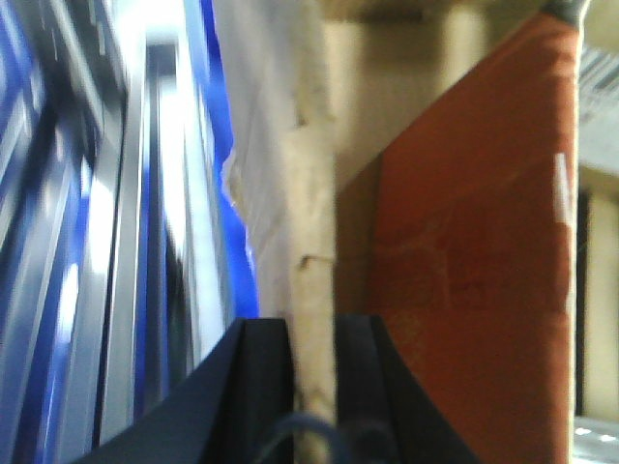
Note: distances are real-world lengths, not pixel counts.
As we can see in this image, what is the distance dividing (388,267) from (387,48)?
14.7 centimetres

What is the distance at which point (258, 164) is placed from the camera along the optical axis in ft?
0.394

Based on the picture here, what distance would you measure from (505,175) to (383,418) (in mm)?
101

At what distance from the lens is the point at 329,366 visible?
0.275 ft

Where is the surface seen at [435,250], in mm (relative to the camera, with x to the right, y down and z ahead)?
(54, 16, 187)

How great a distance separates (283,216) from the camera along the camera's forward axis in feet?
0.306

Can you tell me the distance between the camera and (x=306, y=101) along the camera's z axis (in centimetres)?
8.5

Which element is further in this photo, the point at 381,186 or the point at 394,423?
the point at 381,186

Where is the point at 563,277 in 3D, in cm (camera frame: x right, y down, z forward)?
(6.9, 1.7, 12.4)

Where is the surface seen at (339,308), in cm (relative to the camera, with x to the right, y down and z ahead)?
(2.4, 5.7, 27.6)

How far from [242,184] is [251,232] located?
0.020 m

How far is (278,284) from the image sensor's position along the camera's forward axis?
4.08 inches

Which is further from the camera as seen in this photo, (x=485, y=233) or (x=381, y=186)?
(x=381, y=186)

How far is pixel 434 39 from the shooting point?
0.311m

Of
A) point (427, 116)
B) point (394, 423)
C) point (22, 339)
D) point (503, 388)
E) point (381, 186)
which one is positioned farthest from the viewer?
point (22, 339)

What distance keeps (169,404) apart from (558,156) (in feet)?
0.378

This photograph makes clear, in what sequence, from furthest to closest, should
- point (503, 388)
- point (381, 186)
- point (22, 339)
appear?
point (22, 339), point (381, 186), point (503, 388)

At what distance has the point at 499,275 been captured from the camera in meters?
0.146

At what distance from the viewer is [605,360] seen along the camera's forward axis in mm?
322

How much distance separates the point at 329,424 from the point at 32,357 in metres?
0.400

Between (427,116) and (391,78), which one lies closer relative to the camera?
(427,116)

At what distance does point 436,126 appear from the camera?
7.82 inches

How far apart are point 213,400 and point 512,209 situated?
0.356ft
